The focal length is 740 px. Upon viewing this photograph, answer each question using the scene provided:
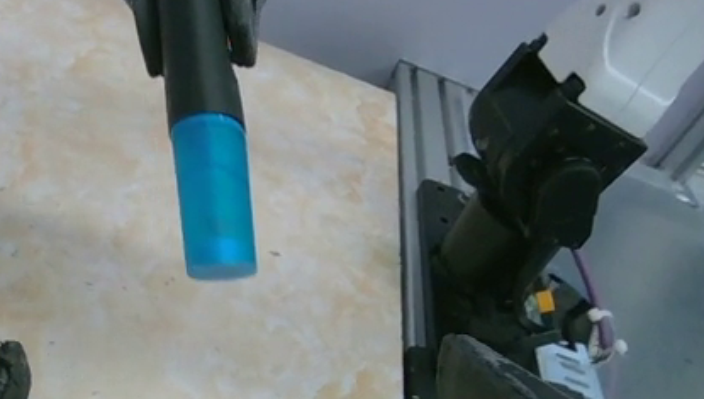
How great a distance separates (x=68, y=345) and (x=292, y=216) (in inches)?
7.58

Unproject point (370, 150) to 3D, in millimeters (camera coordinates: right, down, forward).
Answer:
(12, -38, 601)

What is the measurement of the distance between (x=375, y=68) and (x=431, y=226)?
280 millimetres

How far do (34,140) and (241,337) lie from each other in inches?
7.27

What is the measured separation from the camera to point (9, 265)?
35.1cm

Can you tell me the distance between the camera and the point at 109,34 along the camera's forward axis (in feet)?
1.883

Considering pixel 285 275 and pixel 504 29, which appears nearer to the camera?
pixel 285 275

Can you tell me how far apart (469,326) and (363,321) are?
6.4cm

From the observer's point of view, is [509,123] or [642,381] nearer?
[509,123]

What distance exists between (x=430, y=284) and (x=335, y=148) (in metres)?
0.154

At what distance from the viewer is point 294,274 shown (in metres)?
0.443

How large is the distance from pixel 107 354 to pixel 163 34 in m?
0.219

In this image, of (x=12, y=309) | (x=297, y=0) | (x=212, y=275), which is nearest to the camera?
(x=212, y=275)

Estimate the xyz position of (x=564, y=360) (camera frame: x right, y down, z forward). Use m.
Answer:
(0.132, 0.103, 0.482)

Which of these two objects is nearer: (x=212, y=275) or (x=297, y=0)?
(x=212, y=275)

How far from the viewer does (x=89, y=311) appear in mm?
352

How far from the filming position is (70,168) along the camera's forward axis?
0.429m

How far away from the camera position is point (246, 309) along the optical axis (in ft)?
1.321

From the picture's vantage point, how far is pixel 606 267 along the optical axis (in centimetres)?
60.5

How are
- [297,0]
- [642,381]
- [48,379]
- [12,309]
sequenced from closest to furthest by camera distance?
1. [48,379]
2. [12,309]
3. [642,381]
4. [297,0]

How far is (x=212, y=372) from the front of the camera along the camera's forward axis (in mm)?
357

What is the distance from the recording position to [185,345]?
363 mm

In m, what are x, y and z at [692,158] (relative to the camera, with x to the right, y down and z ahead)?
(0.334, -0.038, 0.794)
